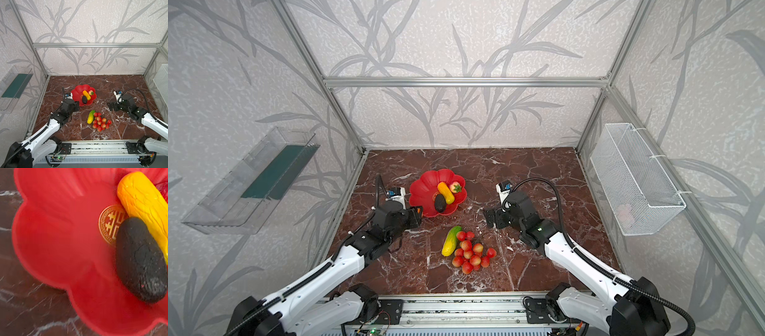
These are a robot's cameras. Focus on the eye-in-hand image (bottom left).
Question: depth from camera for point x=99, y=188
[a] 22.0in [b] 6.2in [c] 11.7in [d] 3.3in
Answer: [c]

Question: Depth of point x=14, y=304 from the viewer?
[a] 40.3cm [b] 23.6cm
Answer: [b]

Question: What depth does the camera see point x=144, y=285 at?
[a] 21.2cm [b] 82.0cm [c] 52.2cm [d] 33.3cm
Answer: [a]

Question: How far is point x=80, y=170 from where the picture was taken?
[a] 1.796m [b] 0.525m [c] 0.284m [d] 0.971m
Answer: [c]

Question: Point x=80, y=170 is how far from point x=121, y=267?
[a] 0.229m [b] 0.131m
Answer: [b]

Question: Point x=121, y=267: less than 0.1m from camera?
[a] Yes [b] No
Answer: [b]

